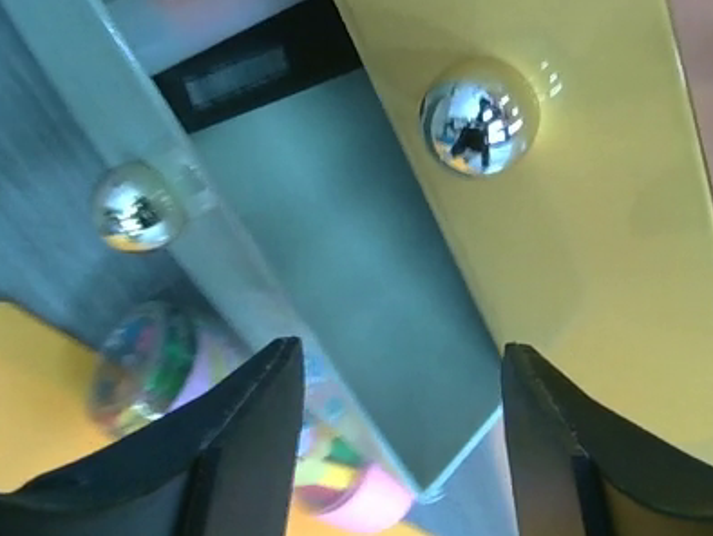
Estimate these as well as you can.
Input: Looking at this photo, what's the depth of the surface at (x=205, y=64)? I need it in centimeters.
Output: Approx. 21.0 cm
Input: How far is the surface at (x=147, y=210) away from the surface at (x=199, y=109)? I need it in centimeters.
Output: Approx. 5.1 cm
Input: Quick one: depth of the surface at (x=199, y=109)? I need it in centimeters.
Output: Approx. 21.4 cm
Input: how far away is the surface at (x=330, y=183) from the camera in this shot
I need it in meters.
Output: Approx. 0.271 m
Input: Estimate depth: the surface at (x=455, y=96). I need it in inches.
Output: Approx. 5.2 in
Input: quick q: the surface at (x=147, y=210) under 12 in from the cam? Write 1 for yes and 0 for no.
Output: 1
